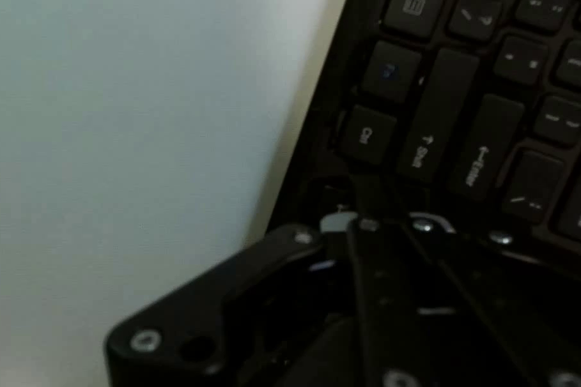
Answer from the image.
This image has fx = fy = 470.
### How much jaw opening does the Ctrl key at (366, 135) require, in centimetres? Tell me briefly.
Best guess: 1.8 cm.

